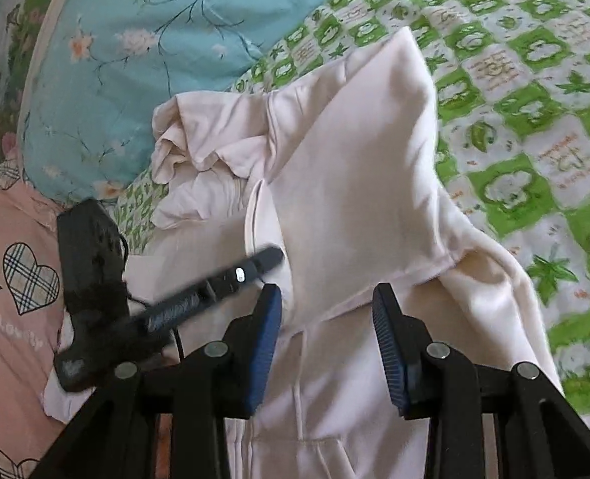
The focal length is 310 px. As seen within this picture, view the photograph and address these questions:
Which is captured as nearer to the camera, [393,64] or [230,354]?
[230,354]

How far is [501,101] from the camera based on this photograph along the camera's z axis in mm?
151

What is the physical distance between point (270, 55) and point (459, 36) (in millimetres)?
281

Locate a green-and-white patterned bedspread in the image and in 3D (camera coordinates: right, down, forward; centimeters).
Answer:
(580, 134), at (15.0, -5.3, 10.4)

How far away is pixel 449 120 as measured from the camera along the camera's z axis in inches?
7.16

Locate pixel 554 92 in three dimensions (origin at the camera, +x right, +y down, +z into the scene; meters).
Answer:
(0.154, -0.086, 0.120)

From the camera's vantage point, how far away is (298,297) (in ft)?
0.780

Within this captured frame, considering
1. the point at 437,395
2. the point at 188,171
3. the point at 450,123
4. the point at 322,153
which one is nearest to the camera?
the point at 437,395

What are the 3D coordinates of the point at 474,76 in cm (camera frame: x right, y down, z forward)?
(12.7, -11.6, 17.2)

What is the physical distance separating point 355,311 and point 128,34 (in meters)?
0.509

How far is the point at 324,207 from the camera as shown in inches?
10.03

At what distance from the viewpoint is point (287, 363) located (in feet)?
0.737

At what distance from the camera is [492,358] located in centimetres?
10.7

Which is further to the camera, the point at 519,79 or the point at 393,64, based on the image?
the point at 393,64

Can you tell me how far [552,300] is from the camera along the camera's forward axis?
10.1cm

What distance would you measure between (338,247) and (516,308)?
137mm

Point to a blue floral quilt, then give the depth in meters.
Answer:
[169,9], 0.340 meters

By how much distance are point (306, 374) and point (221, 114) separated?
1.173ft

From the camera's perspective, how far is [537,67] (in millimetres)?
132
